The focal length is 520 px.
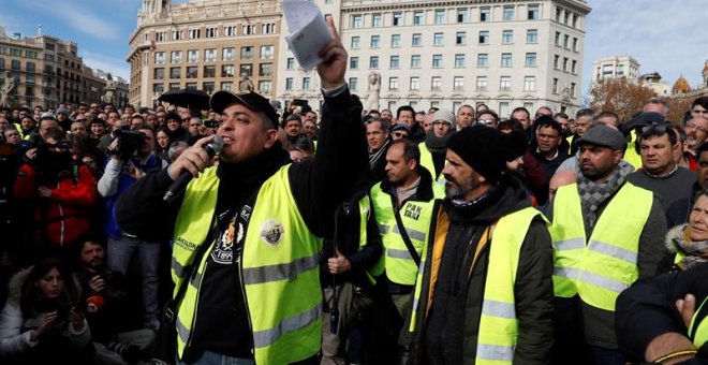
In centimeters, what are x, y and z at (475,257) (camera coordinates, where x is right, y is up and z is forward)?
(68, -42, 292)

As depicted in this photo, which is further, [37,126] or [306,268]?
[37,126]

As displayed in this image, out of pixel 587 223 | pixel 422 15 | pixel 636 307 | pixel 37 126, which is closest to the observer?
pixel 636 307

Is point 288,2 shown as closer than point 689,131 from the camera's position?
Yes

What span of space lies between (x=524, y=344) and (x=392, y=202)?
2196 mm

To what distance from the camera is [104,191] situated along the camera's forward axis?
5.13 meters

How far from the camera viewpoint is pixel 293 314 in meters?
2.42

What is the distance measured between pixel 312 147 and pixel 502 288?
13.2ft

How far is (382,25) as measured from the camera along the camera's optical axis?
67062 mm

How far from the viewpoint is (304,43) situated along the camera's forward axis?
5.96 feet

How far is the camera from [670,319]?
1978 millimetres

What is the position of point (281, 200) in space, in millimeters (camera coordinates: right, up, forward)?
(-333, -81, 2396)

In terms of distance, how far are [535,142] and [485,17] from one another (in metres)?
59.9

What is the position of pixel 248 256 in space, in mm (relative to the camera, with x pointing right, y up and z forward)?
(-471, -328, 2324)

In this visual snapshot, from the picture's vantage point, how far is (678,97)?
2498 inches

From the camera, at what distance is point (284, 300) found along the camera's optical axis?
2.37 m

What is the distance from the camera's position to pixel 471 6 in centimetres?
6425

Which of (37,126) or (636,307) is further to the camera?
(37,126)

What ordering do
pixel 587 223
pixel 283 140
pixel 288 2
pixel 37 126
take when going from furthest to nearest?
pixel 37 126 → pixel 283 140 → pixel 587 223 → pixel 288 2

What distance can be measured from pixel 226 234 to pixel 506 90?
6190 centimetres

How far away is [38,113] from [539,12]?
57.9m

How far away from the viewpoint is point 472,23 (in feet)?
209

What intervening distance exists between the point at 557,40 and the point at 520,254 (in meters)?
64.7
